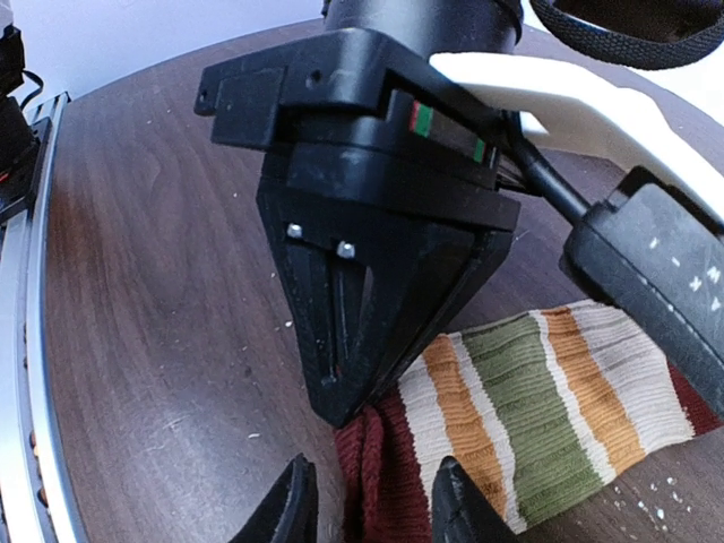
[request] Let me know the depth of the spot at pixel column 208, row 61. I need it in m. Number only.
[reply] 0.395
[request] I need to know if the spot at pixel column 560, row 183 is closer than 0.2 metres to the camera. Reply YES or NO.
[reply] YES
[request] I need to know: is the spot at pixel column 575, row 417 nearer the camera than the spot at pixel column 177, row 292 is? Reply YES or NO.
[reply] YES
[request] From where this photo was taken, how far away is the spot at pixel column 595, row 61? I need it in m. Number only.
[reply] 0.427
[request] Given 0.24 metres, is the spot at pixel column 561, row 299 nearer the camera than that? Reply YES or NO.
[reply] YES
